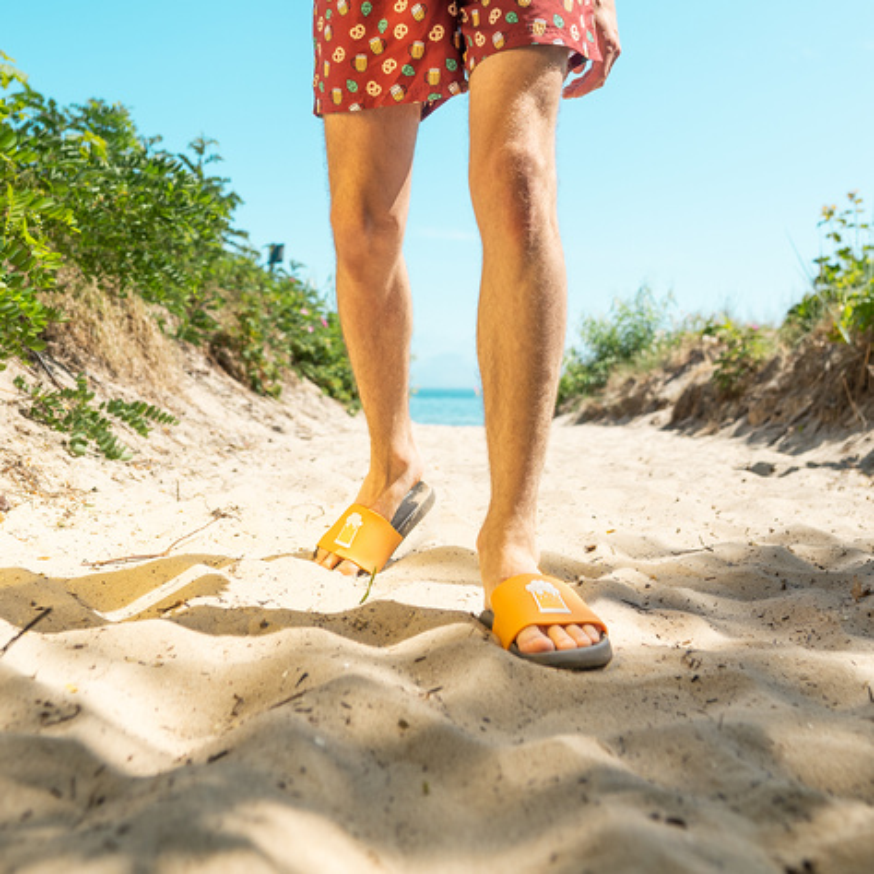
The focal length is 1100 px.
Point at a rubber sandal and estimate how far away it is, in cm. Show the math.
Location: (544, 611)
Opposite edges: (493, 592), (611, 655)
Size in the image = √((611 - 493)² + (655 - 592)²) = 134 px
Real size ≈ 15.5 cm
Depth = focal length × real size / size in the image = 1100 × 15.5 / 134 = 127.2 cm
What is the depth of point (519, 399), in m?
1.338
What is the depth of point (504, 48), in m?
1.329
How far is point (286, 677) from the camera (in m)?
1.158
